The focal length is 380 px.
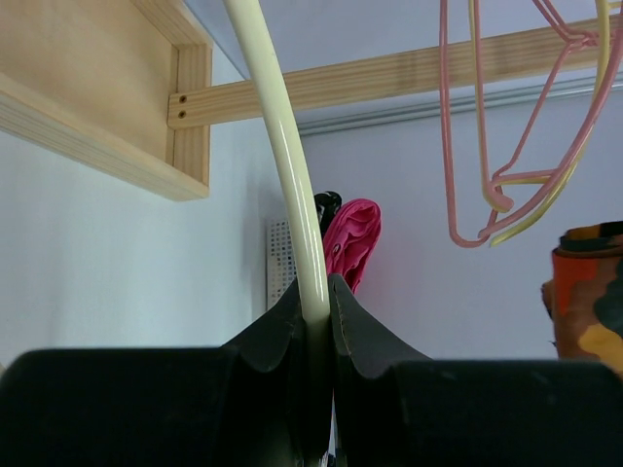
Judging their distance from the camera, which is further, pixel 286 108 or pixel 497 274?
pixel 497 274

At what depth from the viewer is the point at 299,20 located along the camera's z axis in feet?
2.23

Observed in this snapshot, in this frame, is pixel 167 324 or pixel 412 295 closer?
pixel 167 324

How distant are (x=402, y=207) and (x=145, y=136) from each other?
67.9cm

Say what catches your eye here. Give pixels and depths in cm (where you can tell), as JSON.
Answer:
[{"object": "brighter yellow hanger", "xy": [545, 177]}, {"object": "magenta cloth", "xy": [351, 238], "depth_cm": 75.7}]

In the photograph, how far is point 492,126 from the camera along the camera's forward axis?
0.96 meters

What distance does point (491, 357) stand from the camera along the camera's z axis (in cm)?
86.8

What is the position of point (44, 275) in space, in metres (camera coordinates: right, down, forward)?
(-0.235, 0.036, 0.324)

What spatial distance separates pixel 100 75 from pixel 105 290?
22.7cm

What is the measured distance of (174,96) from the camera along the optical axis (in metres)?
0.51

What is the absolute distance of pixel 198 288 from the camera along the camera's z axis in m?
0.55

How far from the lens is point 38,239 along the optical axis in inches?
12.70

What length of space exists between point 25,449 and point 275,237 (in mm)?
781

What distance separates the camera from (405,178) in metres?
0.99

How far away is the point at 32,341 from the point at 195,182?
0.791 feet

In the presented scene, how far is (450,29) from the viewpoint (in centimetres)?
71.8

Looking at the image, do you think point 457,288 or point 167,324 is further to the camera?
point 457,288

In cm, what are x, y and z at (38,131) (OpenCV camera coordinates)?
(-23.0, -8.5, 31.1)
